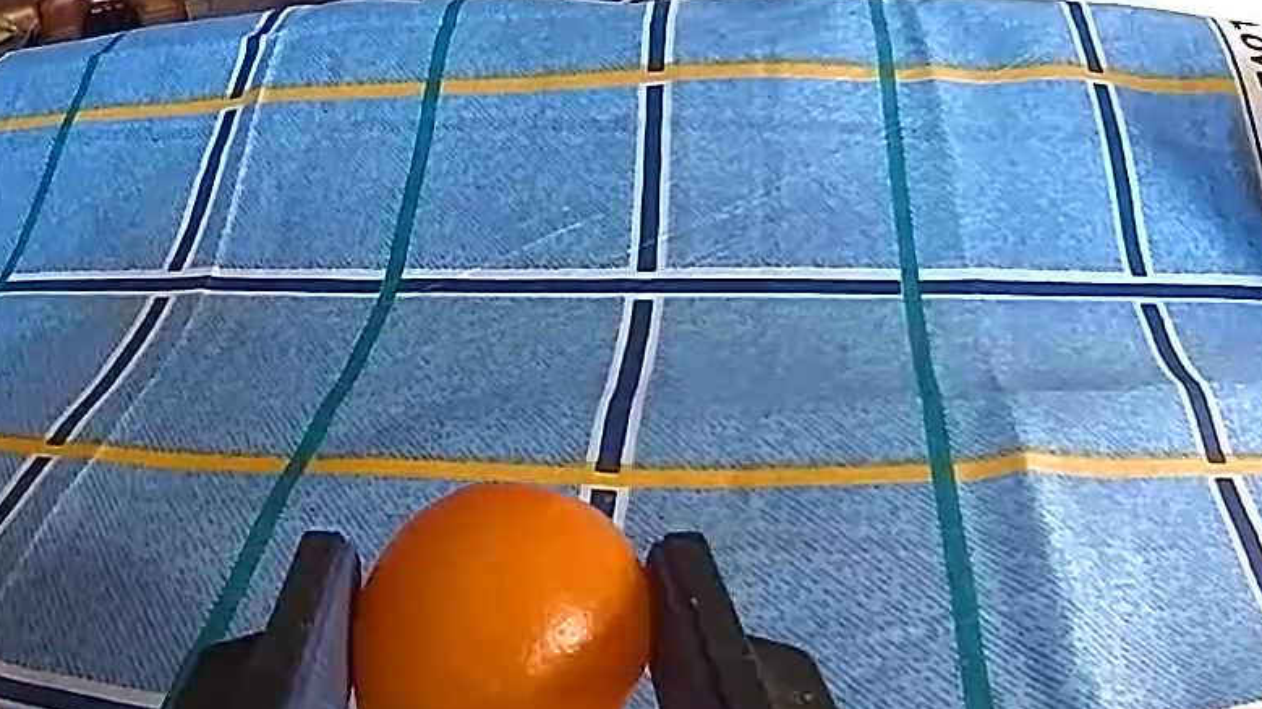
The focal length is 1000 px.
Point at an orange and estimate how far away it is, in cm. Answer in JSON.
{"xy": [504, 617], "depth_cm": 10.6}
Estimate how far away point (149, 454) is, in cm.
25.5
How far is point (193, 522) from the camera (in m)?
0.231
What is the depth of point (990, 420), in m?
0.219
